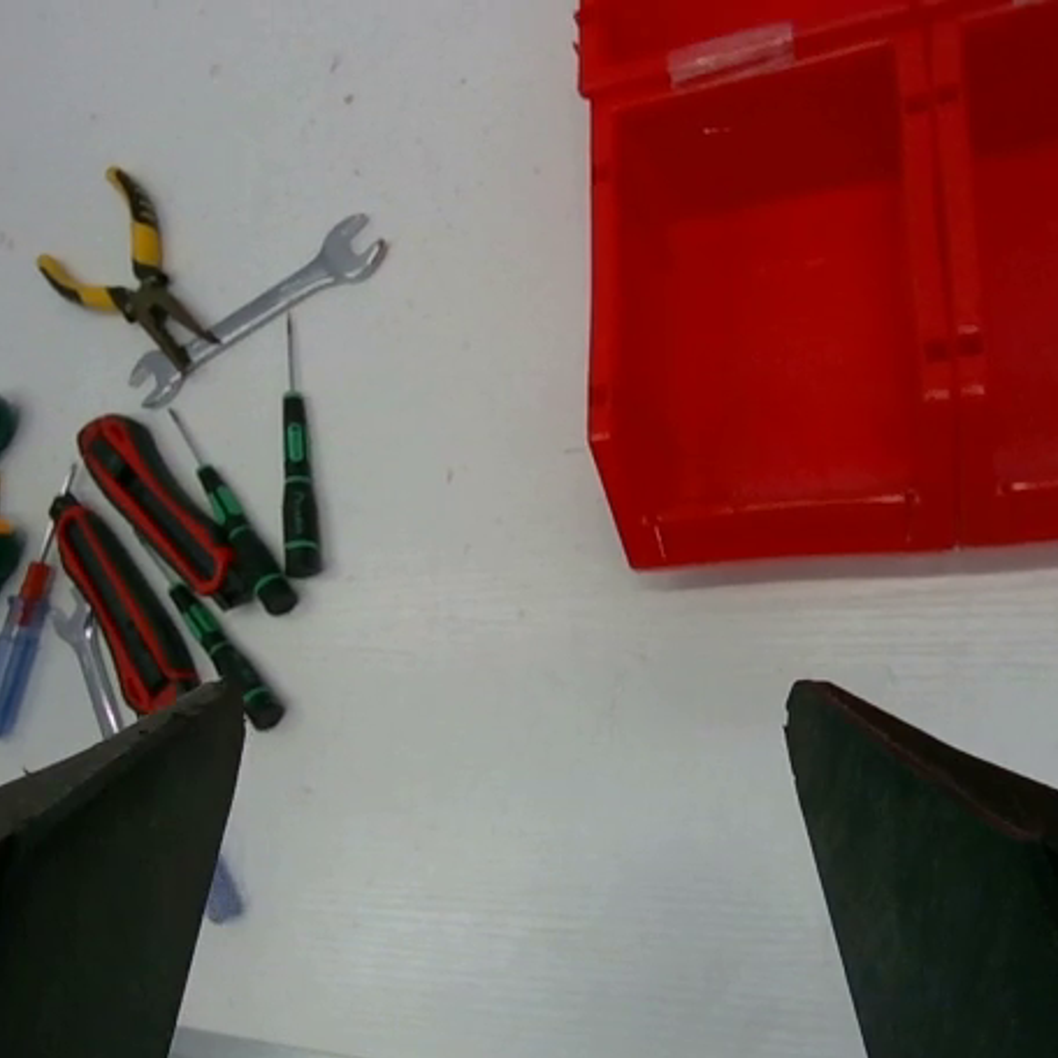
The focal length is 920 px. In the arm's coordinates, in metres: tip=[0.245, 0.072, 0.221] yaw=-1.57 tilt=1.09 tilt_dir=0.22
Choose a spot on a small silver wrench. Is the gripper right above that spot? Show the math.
Small silver wrench: pixel (337, 265)
Going straight down, the gripper lands at: (748, 732)
Gap right in the picture ≈ -0.196 m
Gap up in the picture ≈ 0.244 m
Picture right, in the arm's axes = (cos(yaw), sin(yaw)) = (cos(-1.57), sin(-1.57)) = (0.001, -1.000)
Picture up, in the arm's axes = (-sin(yaw), cos(yaw)) = (1.000, 0.001)
Move = gap right · picture right + gap up · picture up = -0.196 · (0.001, -1.000) + 0.244 · (1.000, 0.001) = (0.244, 0.196) m
Goal = tip + move = (0.245, 0.072) + (0.244, 0.196) = (0.489, 0.268) m
Length of the move = √(0.244² + 0.196²) = 0.313 m
Lined up (within 0.02 m)? 0.313 ≥ 0.02, so no
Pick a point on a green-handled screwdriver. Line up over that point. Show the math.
Green-handled screwdriver: pixel (261, 706)
Going straight down, the gripper lands at: (748, 732)
Gap right in the picture ≈ -0.228 m
Gap up in the picture ≈ 0.016 m
Picture right, in the arm's axes = (cos(yaw), sin(yaw)) = (cos(-1.57), sin(-1.57)) = (0.001, -1.000)
Picture up, in the arm's axes = (-sin(yaw), cos(yaw)) = (1.000, 0.001)
Move = gap right · picture right + gap up · picture up = -0.228 · (0.001, -1.000) + 0.016 · (1.000, 0.001) = (0.016, 0.228) m
Goal = tip + move = (0.245, 0.072) + (0.016, 0.228) = (0.261, 0.300) m
Length of the move = √(0.016² + 0.228²) = 0.229 m
Already lined up (within 0.02 m)? 0.229 ≥ 0.02, so no
